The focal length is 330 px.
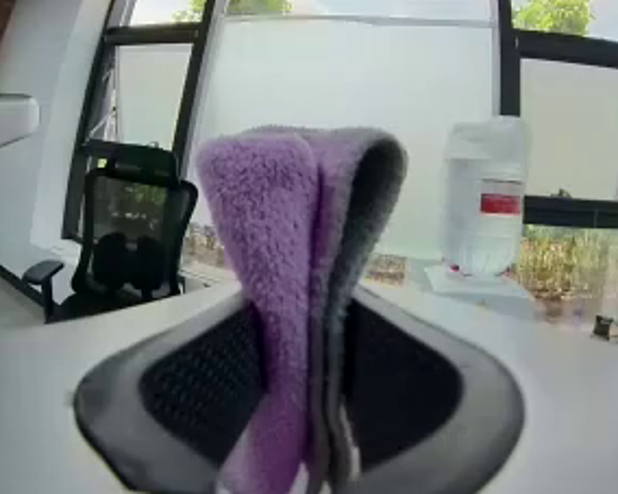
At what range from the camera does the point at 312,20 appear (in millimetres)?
1495

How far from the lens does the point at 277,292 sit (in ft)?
0.332

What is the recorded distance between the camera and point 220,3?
61.73 inches

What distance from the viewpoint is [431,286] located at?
0.963m

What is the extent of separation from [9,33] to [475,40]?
137.48 inches

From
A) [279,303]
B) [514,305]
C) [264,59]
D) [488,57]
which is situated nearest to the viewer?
[279,303]

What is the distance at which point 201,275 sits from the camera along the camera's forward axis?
1.987m

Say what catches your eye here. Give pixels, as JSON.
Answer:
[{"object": "cloth", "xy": [288, 273]}]

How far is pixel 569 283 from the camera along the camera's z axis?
58.47 inches

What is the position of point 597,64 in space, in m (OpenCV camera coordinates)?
(1.483, -0.769, 1.152)

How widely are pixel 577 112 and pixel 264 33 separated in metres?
1.765

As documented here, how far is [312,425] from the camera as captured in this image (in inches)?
4.64

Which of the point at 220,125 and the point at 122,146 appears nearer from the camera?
the point at 122,146

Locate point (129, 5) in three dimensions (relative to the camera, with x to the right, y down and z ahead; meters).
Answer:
(-1.389, -1.682, 1.778)

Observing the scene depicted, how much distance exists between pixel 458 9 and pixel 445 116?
599mm

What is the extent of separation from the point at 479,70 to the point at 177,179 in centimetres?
156.2

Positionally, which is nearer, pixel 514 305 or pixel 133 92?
pixel 514 305

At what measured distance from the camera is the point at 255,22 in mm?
1583
